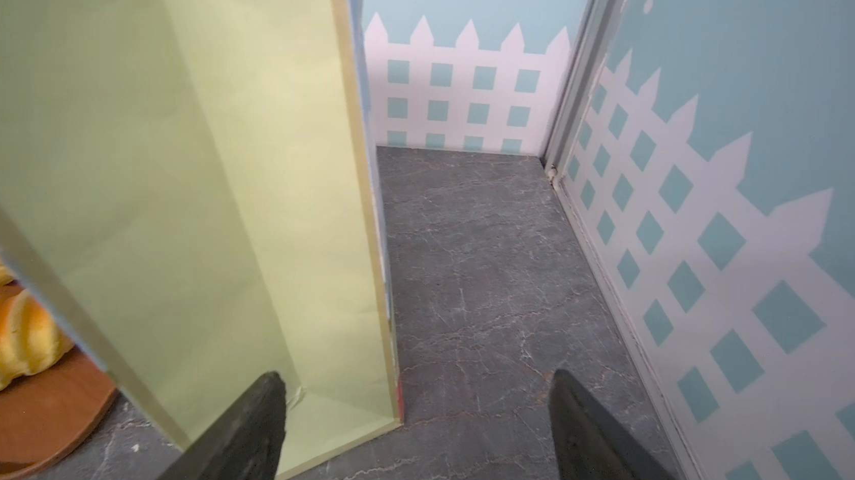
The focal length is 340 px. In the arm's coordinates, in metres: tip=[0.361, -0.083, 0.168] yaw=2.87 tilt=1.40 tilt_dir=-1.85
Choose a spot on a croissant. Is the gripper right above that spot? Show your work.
Croissant: pixel (16, 325)
Going straight down, the gripper lands: below the picture
Offset right in the picture ≈ -0.248 m
Offset up in the picture ≈ 0.087 m
Picture right, in the arm's axes = (cos(yaw), sin(yaw)) = (cos(2.87), sin(2.87)) = (-0.963, 0.268)
Picture up, in the arm's axes = (-sin(yaw), cos(yaw)) = (-0.268, -0.963)
Move = offset right × picture right + offset up × picture up = -0.248 × (-0.963, 0.268) + 0.087 × (-0.268, -0.963) = (0.216, -0.150) m
Target = tip + move = (0.361, -0.083) + (0.216, -0.150) = (0.577, -0.233) m
Length of the move = √(0.216² + (-0.150)²) = 0.263 m
Lined up (within 0.02 m)? 0.263 ≥ 0.02, so no
